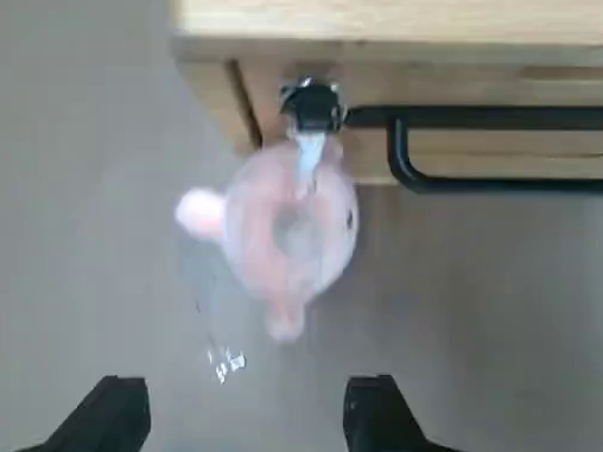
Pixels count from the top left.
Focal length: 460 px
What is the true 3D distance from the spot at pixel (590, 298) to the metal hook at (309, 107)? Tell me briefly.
roughly 41.7 cm
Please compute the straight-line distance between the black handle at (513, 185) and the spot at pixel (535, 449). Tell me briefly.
Roughly 36.9 cm in a straight line.
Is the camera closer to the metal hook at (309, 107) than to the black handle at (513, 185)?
Yes
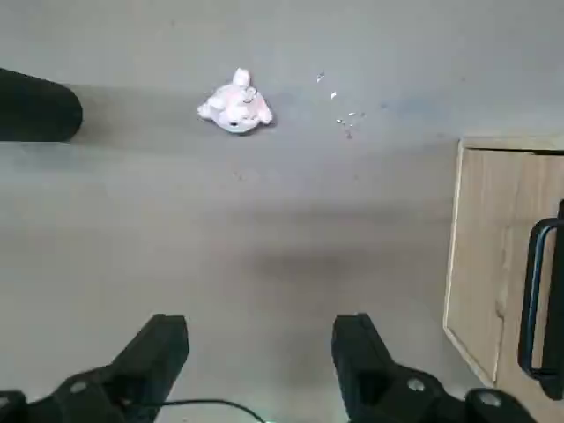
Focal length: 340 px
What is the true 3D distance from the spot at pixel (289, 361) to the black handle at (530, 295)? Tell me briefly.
roughly 42.9 cm
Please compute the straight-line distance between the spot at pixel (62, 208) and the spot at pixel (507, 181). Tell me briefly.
Roughly 69.0 cm in a straight line.
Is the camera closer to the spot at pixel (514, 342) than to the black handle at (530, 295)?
No
